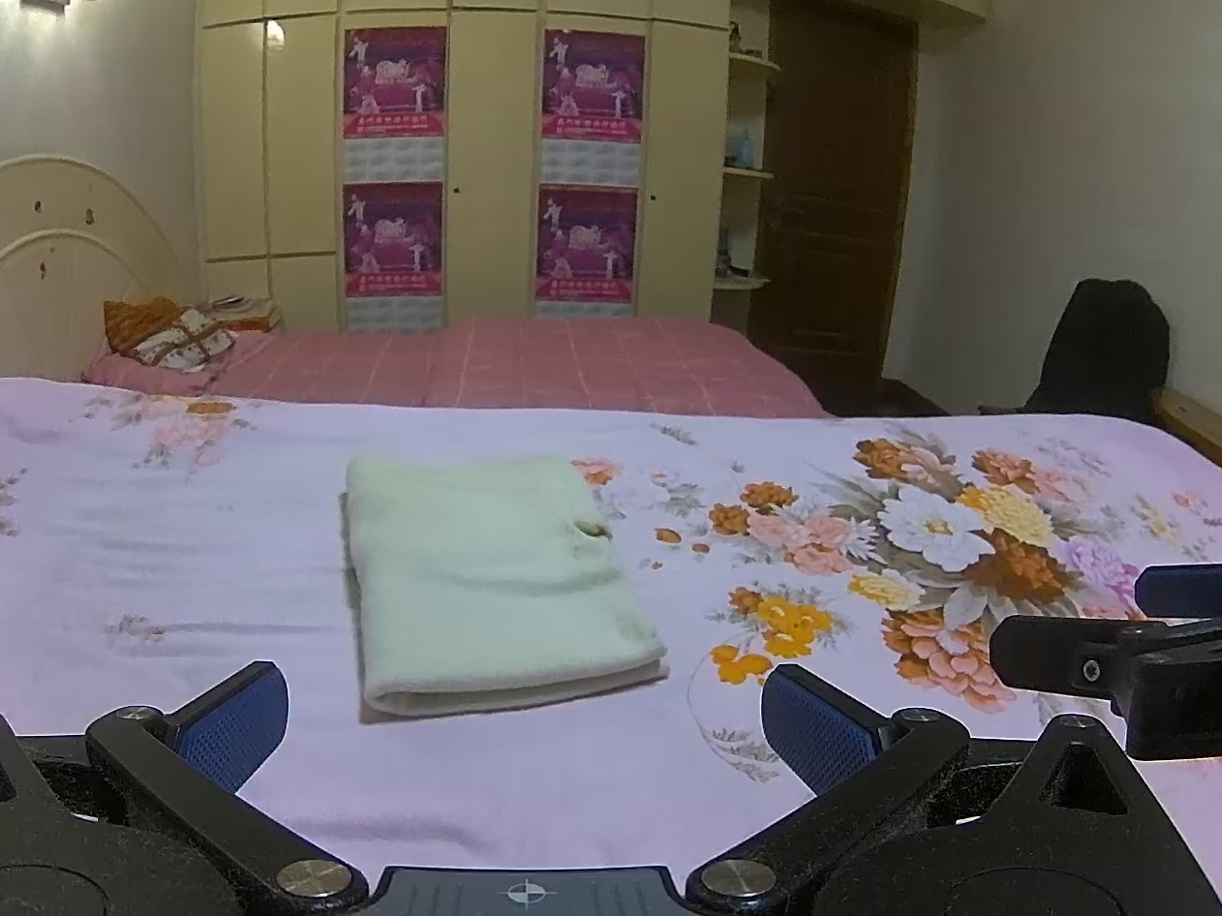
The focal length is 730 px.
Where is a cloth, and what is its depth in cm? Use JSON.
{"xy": [497, 596], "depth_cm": 44.4}
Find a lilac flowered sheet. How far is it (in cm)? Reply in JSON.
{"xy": [72, 553], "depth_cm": 49.8}
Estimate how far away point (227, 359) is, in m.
2.056
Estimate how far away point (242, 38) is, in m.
2.204
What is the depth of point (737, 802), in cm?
33.0
